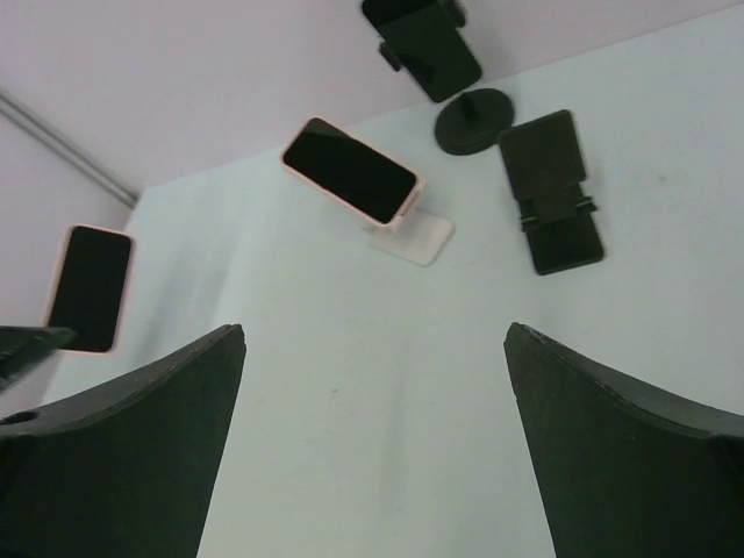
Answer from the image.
Q: Poking the black phone stand near 541,151 so it moves toward the image's vertical centre line: left or right side?
A: Right
Q: If air were blown at the black phone stand near 541,151 from the photo's middle outward, which way would the black phone stand near 541,151 be pushed, left or right?
A: Right
